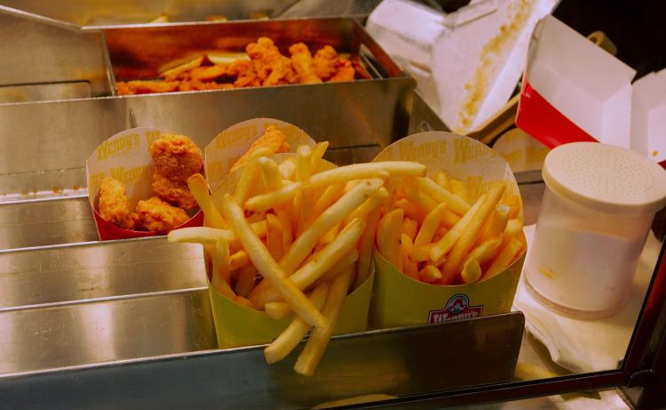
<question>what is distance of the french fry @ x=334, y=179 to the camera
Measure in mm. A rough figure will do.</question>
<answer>649</answer>
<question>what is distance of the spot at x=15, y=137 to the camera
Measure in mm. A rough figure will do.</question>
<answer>984</answer>
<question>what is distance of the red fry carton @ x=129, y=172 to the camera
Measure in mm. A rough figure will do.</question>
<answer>860</answer>
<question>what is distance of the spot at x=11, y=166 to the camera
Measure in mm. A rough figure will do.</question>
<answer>1002</answer>
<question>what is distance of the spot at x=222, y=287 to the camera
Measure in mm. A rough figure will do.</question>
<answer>652</answer>
